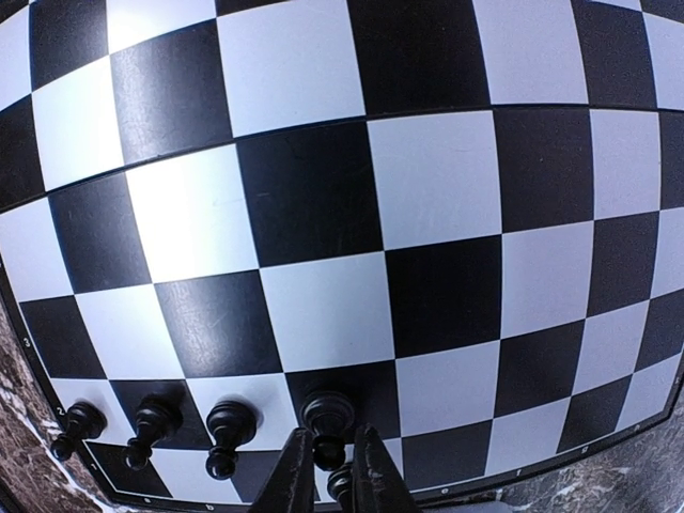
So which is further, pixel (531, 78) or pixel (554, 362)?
pixel (554, 362)
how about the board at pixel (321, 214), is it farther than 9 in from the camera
nope
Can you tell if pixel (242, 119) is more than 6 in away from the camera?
nope
